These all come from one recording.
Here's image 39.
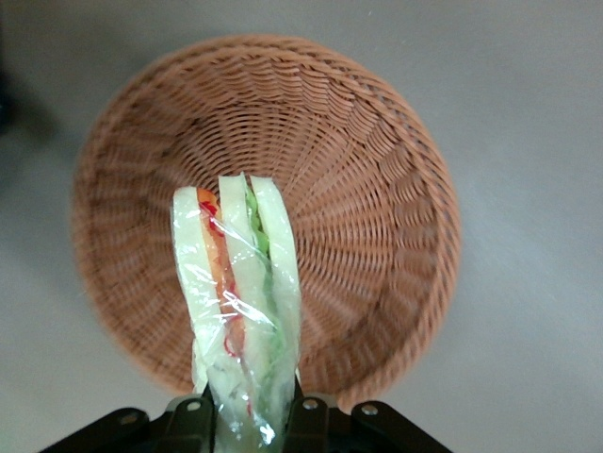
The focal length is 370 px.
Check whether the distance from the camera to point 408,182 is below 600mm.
yes
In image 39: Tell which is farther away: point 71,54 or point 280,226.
point 71,54
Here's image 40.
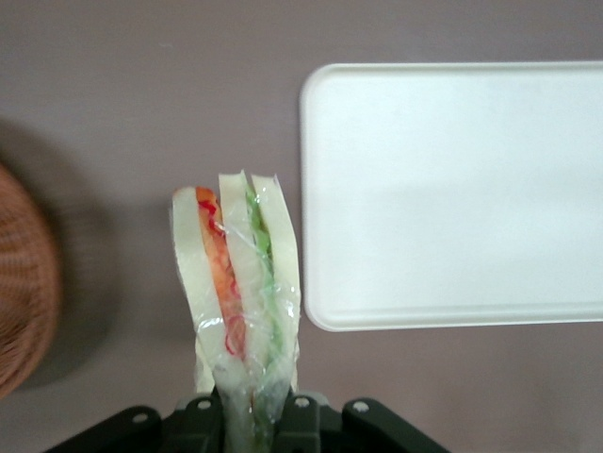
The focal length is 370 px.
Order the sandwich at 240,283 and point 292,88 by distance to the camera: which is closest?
the sandwich at 240,283
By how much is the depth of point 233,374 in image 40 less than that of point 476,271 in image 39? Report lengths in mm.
187mm
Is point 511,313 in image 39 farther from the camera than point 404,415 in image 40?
no
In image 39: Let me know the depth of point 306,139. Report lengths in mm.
about 286mm
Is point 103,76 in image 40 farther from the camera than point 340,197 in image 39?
yes
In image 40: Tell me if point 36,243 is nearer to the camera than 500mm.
yes
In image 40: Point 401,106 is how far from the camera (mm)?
about 352mm
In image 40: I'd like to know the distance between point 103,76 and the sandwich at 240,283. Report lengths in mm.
about 318mm
